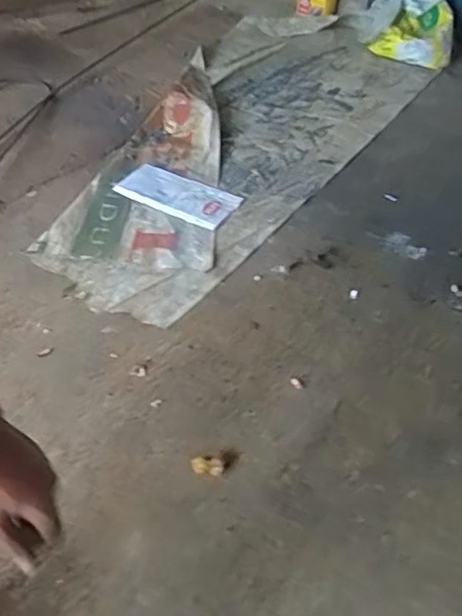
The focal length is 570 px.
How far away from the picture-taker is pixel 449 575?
998 mm

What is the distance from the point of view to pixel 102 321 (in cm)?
130.4

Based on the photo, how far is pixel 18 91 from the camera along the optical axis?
76.10 inches

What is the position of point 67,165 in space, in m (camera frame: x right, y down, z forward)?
(-0.532, -0.465, 1.754)

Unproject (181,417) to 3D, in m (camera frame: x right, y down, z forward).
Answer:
(-0.104, 0.202, 1.142)

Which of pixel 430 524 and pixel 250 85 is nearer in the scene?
pixel 430 524

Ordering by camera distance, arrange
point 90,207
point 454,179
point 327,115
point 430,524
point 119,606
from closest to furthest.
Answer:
point 119,606 → point 430,524 → point 90,207 → point 454,179 → point 327,115

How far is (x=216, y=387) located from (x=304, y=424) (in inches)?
7.23

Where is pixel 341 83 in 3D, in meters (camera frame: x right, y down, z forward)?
(0.411, -0.858, 2.137)

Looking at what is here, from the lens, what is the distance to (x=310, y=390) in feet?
3.947

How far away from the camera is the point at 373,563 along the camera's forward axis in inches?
39.34

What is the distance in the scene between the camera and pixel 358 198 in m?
1.680

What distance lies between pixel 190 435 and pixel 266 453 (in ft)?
0.463

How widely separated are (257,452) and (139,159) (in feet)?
3.486

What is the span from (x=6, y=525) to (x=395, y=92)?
1.958 m

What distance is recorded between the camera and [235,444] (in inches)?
43.96

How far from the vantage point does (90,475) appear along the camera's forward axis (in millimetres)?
1049

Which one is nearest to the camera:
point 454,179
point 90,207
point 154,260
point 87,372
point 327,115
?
point 87,372

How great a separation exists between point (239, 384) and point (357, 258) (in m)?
0.504

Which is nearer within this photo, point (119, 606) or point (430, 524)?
point (119, 606)

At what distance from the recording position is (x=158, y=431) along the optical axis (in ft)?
3.662

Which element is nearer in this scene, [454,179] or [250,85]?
[454,179]

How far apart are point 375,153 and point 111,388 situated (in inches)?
47.22
